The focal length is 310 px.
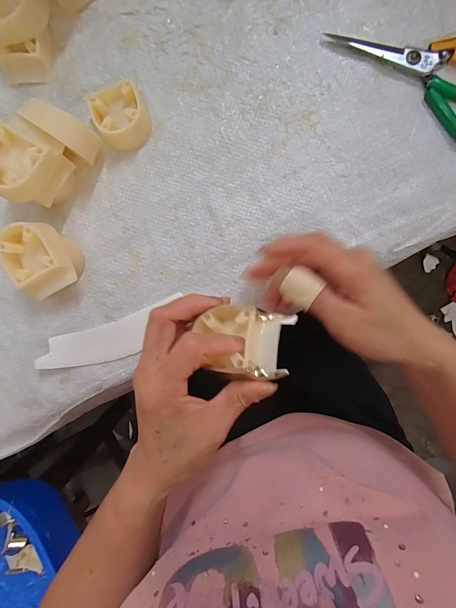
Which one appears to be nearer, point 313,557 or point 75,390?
point 313,557

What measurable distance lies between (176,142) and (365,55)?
0.181 meters

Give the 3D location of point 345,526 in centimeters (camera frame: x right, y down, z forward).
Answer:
(7.6, 14.5, 20.0)

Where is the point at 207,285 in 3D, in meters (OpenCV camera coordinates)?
(-0.019, -0.017, 0.282)

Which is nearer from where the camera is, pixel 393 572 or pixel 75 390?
pixel 393 572

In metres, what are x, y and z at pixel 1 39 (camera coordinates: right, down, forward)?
(-0.202, -0.237, 0.276)

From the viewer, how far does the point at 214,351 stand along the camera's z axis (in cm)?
18.9

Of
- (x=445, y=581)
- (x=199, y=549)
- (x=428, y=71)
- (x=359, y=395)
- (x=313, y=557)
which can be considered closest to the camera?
(x=445, y=581)

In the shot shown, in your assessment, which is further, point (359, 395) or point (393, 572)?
point (359, 395)

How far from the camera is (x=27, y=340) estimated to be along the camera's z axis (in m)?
0.292

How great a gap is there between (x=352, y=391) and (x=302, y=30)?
373 millimetres

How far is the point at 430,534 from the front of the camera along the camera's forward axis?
7.29 inches

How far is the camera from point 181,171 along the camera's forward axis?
11.15 inches

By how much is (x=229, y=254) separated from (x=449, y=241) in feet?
3.039

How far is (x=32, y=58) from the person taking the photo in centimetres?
28.2

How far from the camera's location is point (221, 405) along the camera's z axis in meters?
0.203

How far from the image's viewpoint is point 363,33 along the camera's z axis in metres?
0.268

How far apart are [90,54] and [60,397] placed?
1.061ft

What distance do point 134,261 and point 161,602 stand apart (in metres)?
0.245

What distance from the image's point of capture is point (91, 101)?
0.271 metres

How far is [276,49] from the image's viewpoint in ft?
0.908

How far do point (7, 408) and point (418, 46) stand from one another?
0.490m

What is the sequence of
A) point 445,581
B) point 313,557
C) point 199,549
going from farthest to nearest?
1. point 199,549
2. point 313,557
3. point 445,581
